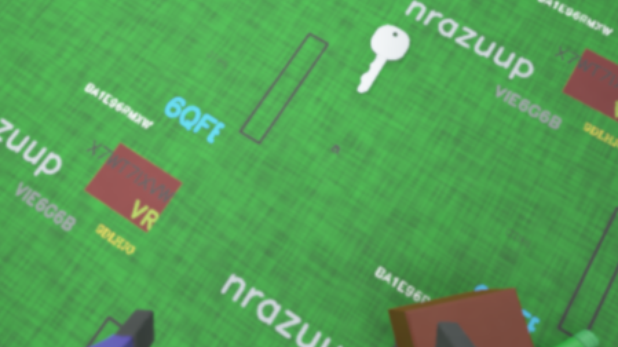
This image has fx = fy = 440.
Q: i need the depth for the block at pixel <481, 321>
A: Approx. 21.5 centimeters.
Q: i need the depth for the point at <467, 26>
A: Approx. 30.6 centimeters.
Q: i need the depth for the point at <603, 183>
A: Approx. 28.1 centimeters.
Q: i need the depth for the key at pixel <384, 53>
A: Approx. 29.4 centimeters.
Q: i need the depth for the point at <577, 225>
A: Approx. 27.3 centimeters.
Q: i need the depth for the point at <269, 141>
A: Approx. 27.6 centimeters.
